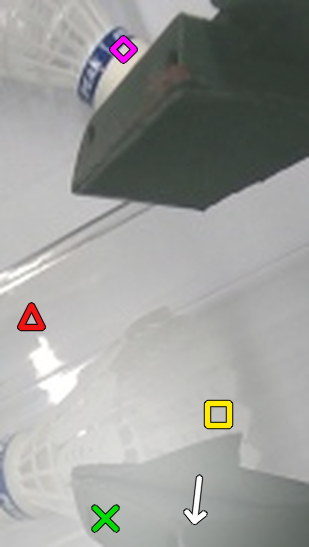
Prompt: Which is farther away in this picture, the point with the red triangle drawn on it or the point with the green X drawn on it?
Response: the point with the red triangle drawn on it

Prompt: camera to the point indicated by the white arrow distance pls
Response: ~7.5 cm

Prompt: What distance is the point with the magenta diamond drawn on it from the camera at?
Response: ~20.5 cm

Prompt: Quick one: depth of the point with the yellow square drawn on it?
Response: ~18.2 cm

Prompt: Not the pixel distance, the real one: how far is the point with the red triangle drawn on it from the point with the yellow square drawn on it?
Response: ~7.4 cm

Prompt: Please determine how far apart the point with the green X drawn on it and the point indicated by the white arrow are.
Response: ~2.4 cm

